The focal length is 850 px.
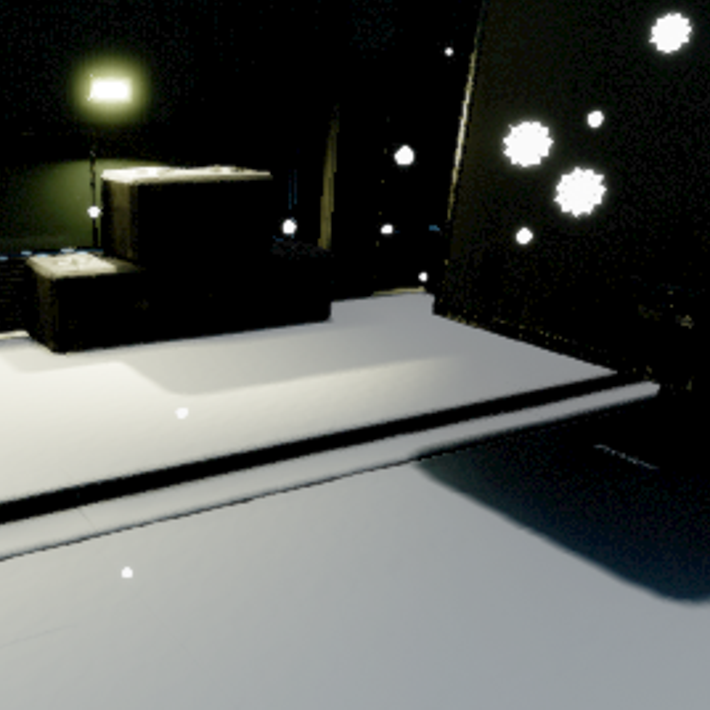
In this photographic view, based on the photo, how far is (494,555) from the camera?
635cm

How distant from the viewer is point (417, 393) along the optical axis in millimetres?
8995

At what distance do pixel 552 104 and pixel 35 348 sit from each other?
6231 millimetres

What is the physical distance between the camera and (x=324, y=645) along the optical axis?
5035mm

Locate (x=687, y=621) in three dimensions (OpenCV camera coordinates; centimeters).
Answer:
(209, 174, 575)

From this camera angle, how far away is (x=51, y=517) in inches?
238

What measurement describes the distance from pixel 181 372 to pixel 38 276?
206 centimetres

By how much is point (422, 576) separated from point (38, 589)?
8.58 ft

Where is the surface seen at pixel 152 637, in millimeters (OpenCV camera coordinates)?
(-1237, 1714, 4911)

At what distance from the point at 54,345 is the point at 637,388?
6.74 meters

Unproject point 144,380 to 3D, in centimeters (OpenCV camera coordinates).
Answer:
(-226, 28, 873)

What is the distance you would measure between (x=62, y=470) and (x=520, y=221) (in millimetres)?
3998

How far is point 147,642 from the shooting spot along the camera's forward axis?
15.9 ft

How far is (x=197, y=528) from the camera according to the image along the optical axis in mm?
6282

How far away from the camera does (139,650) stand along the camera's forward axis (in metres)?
4.77

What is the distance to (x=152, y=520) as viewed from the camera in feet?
20.5

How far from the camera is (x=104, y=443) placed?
7.02m
